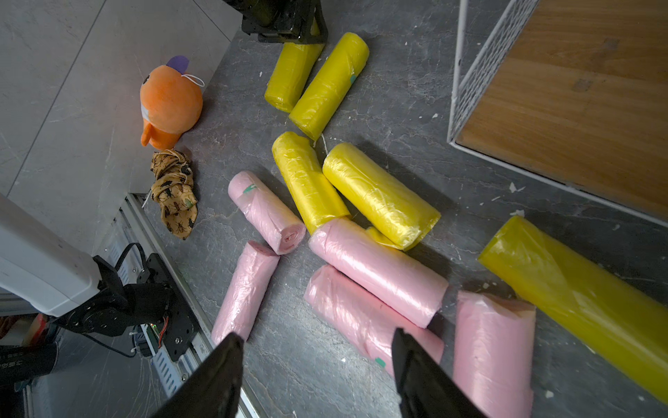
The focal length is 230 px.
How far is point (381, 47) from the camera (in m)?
0.335
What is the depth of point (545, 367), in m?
0.196
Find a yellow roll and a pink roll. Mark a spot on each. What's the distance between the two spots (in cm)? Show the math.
Yellow roll: at (393, 208), depth ≈ 23.3 cm
Pink roll: at (388, 273), depth ≈ 22.4 cm
Difference across the image ≈ 5.9 cm
Depth difference = 23.3 − 22.4 = 0.9 cm
Total distance = √(difference across the image² + depth difference²) = √(5.9² + 0.9²) = 6.0 cm
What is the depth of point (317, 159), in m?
0.319
